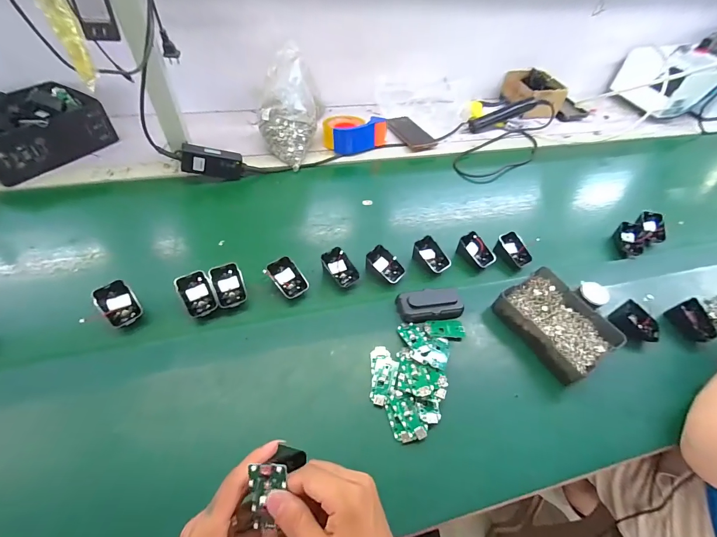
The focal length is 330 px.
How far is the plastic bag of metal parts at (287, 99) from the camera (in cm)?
72.0
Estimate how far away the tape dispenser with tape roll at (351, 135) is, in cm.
81.7
